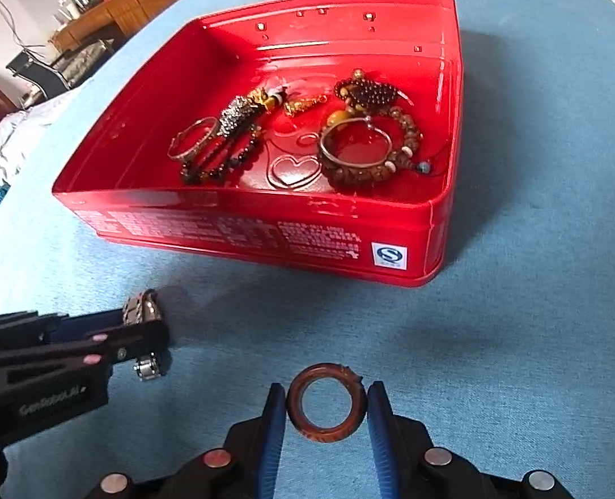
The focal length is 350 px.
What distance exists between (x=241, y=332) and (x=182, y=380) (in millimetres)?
43

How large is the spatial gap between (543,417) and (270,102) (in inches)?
10.81

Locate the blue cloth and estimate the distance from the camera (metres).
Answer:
(581, 342), 0.130 metres

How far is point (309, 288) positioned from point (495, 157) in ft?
0.475

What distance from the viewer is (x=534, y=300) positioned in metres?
0.147

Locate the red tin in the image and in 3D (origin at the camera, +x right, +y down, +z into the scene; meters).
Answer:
(270, 241), at (-0.018, -0.004, 0.166)

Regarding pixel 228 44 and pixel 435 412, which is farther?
pixel 228 44

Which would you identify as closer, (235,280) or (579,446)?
(579,446)

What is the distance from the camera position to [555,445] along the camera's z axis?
11.0 centimetres

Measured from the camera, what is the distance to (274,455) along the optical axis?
0.272 feet

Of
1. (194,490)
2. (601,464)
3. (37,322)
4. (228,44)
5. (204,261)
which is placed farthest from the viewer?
(228,44)

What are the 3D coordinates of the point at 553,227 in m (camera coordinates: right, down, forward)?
(0.139, -0.018, 0.164)

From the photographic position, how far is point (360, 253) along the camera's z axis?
0.152m

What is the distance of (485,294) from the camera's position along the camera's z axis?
0.155 metres

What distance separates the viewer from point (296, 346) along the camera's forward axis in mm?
165

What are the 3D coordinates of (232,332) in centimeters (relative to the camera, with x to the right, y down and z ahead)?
(-4.0, 4.3, 17.8)

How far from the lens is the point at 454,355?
14.5 centimetres

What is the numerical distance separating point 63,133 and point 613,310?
0.619 meters

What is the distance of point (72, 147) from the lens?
1.173 ft

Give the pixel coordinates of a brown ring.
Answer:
(325, 403)
